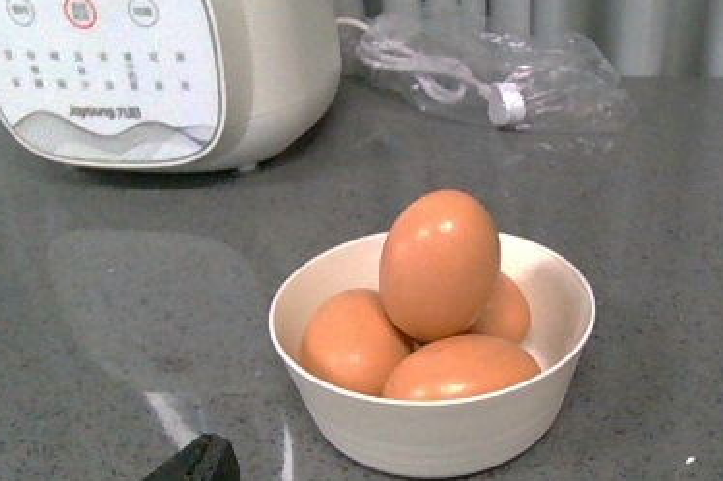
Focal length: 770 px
[request] Is the round white bowl seen at x=433, y=420 leftward or rightward of the gripper?
[reply] The round white bowl seen at x=433, y=420? left.
[request] How much reach is still needed along the approach axis to get level with the round white bowl seen at x=433, y=420? No need to be exact.
[reply] 11 cm.
